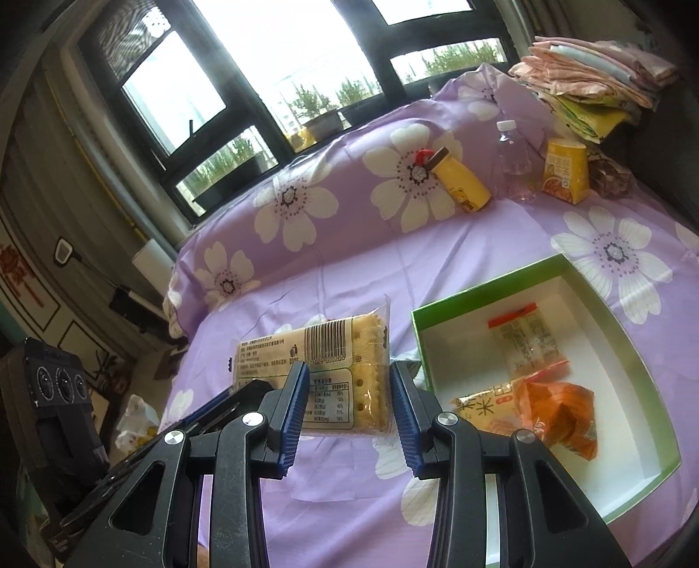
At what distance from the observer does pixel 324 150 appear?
58.6cm

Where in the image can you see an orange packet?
[555, 415]

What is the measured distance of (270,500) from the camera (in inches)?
10.46

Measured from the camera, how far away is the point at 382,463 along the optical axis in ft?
0.83

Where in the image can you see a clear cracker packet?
(529, 345)

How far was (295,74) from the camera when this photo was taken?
91.3 centimetres

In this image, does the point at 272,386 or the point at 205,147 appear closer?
the point at 272,386

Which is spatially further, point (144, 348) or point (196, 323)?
point (144, 348)

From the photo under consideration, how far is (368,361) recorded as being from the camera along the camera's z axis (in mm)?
111

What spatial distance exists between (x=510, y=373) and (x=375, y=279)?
11.20 inches

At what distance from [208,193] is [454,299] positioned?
1437 millimetres

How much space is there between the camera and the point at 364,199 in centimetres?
55.8

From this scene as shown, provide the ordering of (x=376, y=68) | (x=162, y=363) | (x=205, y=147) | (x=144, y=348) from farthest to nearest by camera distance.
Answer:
(x=144, y=348) > (x=162, y=363) > (x=205, y=147) > (x=376, y=68)

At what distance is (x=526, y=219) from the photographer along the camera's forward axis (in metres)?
0.38

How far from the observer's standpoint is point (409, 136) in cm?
49.6

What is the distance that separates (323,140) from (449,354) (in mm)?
1195

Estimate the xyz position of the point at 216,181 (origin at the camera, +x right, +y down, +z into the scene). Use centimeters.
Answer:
(-70.1, -62.6, 122.4)

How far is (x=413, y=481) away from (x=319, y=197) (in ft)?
1.83

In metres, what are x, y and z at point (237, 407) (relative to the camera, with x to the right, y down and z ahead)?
(-0.054, 0.053, 0.116)
